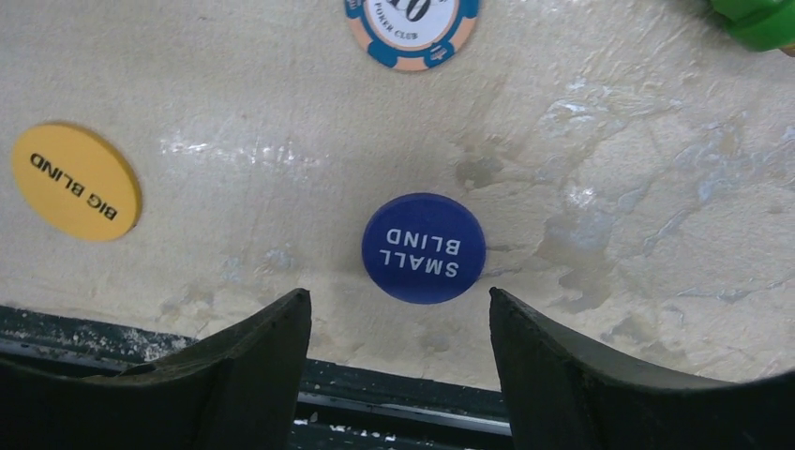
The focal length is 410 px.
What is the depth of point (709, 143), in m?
0.13
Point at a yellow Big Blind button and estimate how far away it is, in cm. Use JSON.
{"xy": [73, 172], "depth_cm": 15.3}
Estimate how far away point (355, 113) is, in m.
0.14
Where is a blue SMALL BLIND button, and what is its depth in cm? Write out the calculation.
Position in the image: (423, 243)
Opposite edges: (362, 248), (485, 248)
Apparent size = 485 - 362 = 123 px
Real size ≈ 4.7 cm
Depth = focal length × real size / apparent size = 410 × 4.7 / 123 = 15.7 cm
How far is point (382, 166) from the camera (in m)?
0.15
